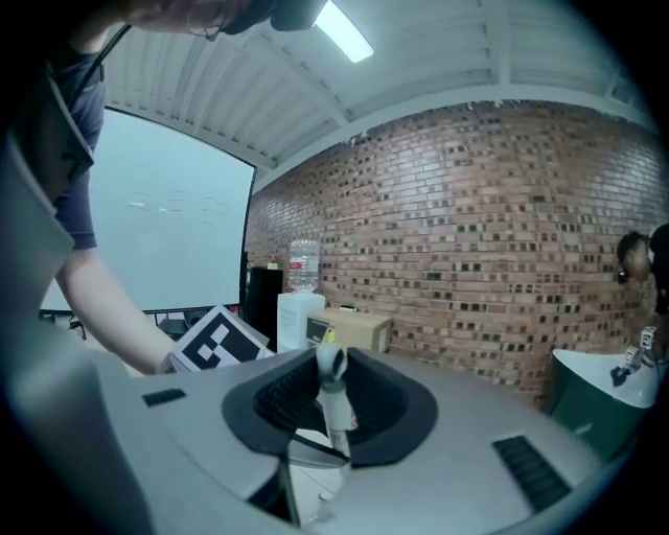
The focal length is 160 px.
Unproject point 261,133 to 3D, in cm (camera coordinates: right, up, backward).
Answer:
(-102.7, 188.5, -173.9)

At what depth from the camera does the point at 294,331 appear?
1.142 meters

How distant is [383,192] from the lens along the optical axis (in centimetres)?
118.2

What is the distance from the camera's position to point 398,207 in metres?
1.099

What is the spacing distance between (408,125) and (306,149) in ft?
4.412

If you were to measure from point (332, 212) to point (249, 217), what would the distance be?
2.093 m

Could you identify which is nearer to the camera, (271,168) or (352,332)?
(352,332)

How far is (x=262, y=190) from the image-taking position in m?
2.502

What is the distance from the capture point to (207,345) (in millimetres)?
92

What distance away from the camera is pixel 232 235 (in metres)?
0.814

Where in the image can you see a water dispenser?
(297, 303)

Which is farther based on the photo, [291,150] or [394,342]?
[291,150]

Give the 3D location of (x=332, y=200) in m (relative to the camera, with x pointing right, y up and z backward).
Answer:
(-0.008, 0.646, -1.498)

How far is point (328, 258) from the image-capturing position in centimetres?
147.9

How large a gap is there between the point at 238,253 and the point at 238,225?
16.9 centimetres

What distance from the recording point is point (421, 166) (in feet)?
3.249

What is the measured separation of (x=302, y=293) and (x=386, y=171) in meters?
1.226

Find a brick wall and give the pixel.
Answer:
(502, 229)

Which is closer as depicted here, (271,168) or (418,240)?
(418,240)
